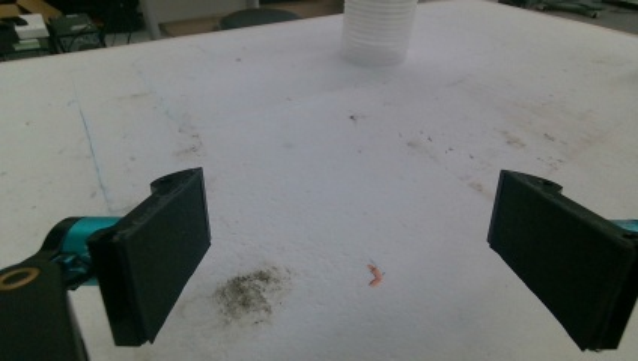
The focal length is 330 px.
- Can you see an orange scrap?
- yes
